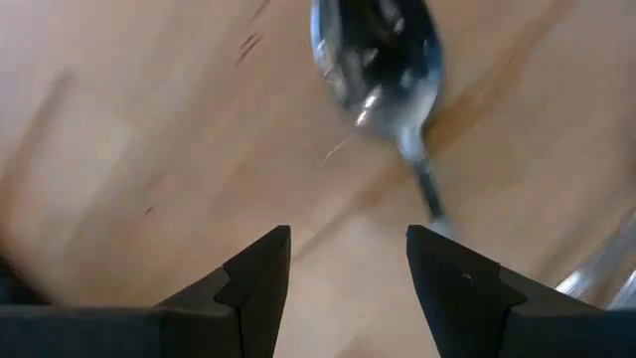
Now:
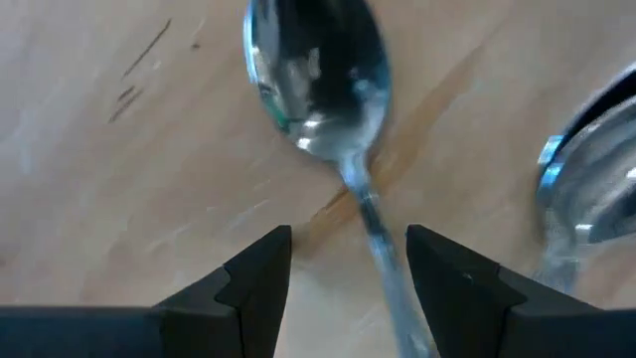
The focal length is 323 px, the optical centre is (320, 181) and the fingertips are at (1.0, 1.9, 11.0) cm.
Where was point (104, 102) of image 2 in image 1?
[232, 47]
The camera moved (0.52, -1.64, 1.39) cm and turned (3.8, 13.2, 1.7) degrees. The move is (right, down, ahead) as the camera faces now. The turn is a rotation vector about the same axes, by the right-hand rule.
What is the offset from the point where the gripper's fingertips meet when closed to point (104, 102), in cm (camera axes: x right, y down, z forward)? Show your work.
Same point in image 1: (232, 47)
Lens distortion: small
Corrected for the turn = (232, 47) rotated by (-3.8, -13.2, -1.7) degrees = (145, 64)
Parallax in x = 145 - 104 = 41 px
Pixels from centre = 145 - 320 = -175 px
Depth = (focal length * move right - pixels from centre * move ahead) / parallax = (323 * 0.52 - (-175) * 1.39) / 41 = (167.96 - (-243.25)) / 41 = 411.21 / 41 = 10.0 cm
Right of the camera = (x - centre x) * depth / focal length = (104 - 320) * 10.0 / 323 = -6.7 cm
Down from the camera = (y - centre y) * depth / focal length = (102 - 181) * 10.0 / 323 = -2.4 cm
From the fingertips = (right, down, depth) - fingertips = (-6.7, -2.4, 10.0) - (1.0, 1.9, 11.0) = (-7.7, -4.3, -1.0) cm
Between the fingers? no
